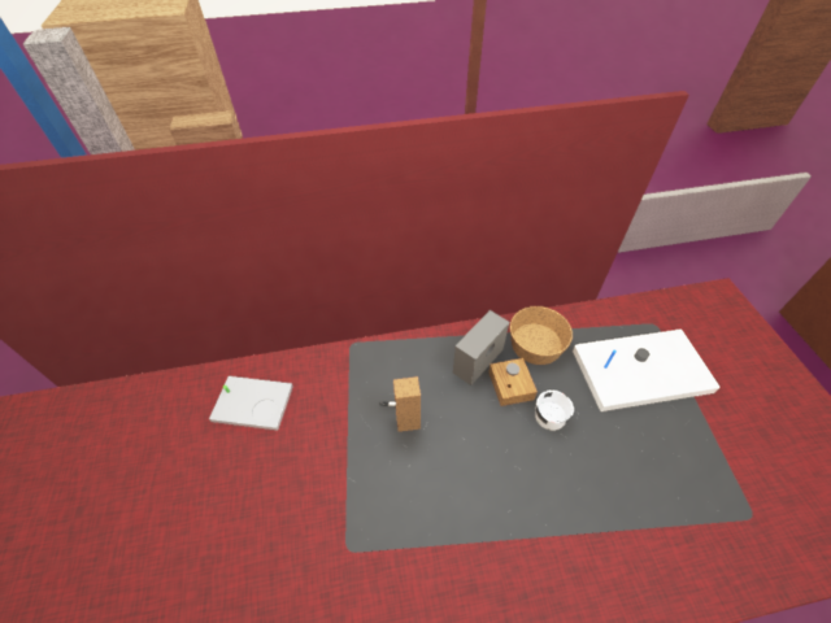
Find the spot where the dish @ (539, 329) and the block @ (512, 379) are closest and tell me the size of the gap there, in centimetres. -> 1.1
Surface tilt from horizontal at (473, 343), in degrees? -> 0
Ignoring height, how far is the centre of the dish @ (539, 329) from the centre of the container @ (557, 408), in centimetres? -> 15.1
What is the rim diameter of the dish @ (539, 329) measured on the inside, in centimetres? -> 10.8
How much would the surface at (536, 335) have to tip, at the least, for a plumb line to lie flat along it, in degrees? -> 90
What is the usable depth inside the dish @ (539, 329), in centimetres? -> 4.2
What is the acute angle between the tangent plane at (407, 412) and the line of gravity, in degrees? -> 0
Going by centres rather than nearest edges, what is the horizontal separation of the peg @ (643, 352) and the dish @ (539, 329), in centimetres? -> 18.2
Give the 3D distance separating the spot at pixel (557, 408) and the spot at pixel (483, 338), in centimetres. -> 17.5
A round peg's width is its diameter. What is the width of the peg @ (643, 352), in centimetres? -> 2.4
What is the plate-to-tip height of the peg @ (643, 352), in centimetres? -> 1.5
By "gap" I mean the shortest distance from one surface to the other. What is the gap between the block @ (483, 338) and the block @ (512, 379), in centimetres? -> 0.8
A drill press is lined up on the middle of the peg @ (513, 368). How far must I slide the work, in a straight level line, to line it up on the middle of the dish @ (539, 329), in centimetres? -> 9.8
